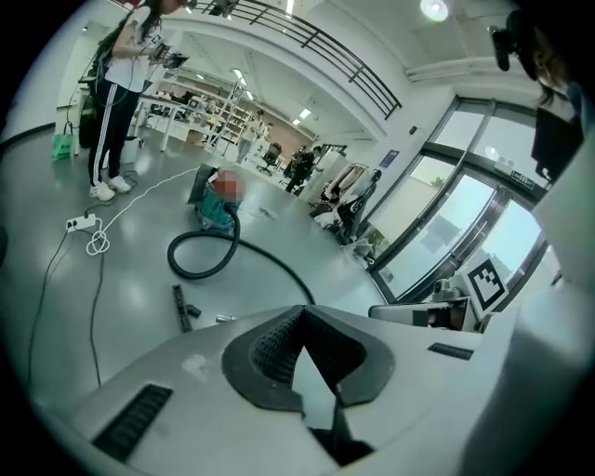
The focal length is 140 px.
In this picture, how far from the camera is the spot at pixel [320, 245]?
A: 2.04 m
B: 1.25 m
C: 3.32 m
D: 5.40 m
Answer:
A
Compute the depth of the spot at pixel [289, 135] in camera coordinates.
A: 11.82 m
B: 6.16 m
Answer:
B
How far is the spot at pixel [349, 160] from where the picture was taken?
A: 3.73 m
B: 2.42 m
C: 1.02 m
D: 1.58 m
Answer:
A
Is the spot at pixel [364, 170] at less than 1 m from the camera?
A: Yes
B: No
Answer:
B
the depth at the spot at pixel [332, 167]?
A: 3.44 m
B: 0.90 m
C: 1.76 m
Answer:
A
Length of the straight line joining the spot at pixel [320, 245] and the spot at pixel [289, 135]?
A: 6.72 m
B: 3.62 m
C: 1.95 m
D: 12.47 m
Answer:
A
Am I right that the spot at pixel [178, 169] is closer to the camera than the spot at pixel [187, 271], or not?
A: No
B: Yes
Answer:
A
Between the spot at pixel [187, 271] and the spot at pixel [332, 167], how far is it?
A: 2.59 m
B: 3.73 m
C: 1.79 m
Answer:
B
